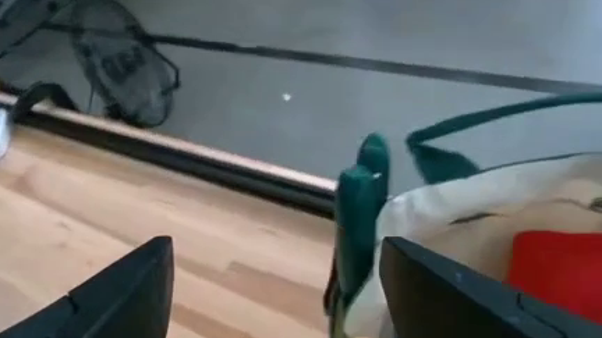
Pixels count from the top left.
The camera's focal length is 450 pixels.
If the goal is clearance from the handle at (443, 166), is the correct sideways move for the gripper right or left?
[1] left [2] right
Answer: [1]
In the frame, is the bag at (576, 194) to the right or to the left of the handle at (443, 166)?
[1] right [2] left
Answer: [1]
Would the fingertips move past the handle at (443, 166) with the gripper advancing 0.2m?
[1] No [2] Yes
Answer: [2]
